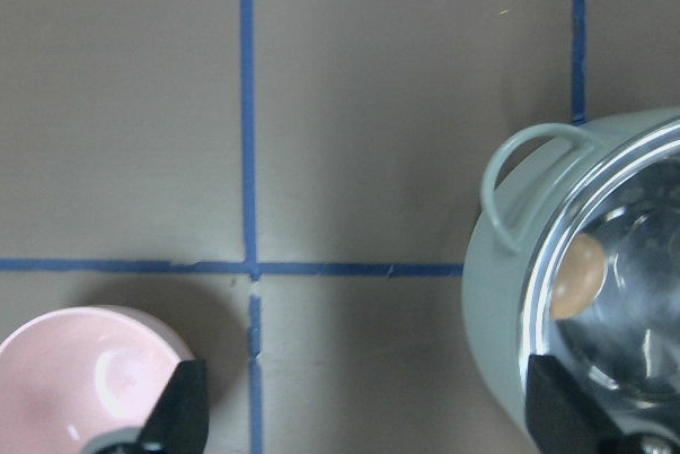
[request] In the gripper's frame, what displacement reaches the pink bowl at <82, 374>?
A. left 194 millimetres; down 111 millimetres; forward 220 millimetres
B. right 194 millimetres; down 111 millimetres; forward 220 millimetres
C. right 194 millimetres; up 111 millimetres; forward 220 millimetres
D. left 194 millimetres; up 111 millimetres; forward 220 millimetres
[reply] A
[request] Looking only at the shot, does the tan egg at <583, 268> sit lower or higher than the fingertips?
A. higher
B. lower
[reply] A
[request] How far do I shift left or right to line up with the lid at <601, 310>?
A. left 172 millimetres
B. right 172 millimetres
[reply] B
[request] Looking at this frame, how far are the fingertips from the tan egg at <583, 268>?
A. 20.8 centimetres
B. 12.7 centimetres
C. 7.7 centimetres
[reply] A
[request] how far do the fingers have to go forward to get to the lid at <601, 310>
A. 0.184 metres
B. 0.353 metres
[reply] A
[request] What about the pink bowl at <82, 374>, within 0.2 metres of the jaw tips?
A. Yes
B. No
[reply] B
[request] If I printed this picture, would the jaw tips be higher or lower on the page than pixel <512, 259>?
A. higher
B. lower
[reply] B
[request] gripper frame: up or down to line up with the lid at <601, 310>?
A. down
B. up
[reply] A
